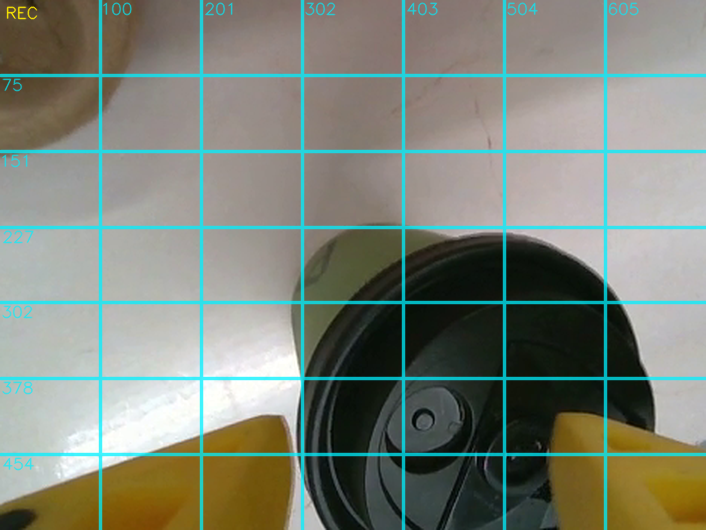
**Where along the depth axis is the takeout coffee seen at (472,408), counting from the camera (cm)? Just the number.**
12.6

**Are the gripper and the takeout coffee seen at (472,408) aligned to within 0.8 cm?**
no

